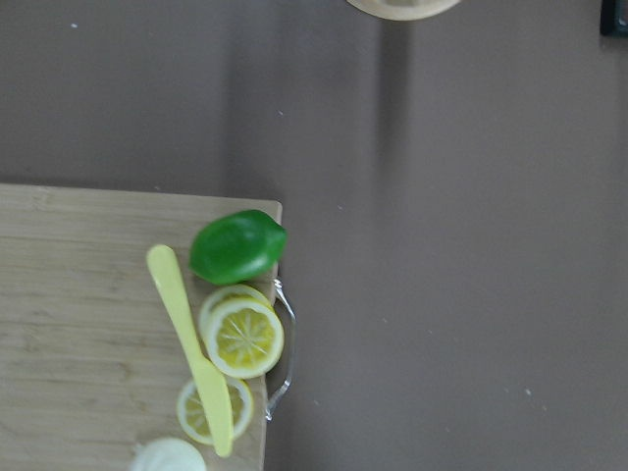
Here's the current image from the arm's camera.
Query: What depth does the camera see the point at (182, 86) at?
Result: The camera is 36.8cm from the point at (182, 86).
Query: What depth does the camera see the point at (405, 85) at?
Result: The camera is 37.3cm from the point at (405, 85).
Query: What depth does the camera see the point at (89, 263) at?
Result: The camera is 35.4cm from the point at (89, 263).
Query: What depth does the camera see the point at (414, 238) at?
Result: The camera is 37.6cm from the point at (414, 238).
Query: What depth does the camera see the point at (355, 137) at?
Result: The camera is 37.3cm from the point at (355, 137).
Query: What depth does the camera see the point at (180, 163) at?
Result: The camera is 36.9cm from the point at (180, 163).
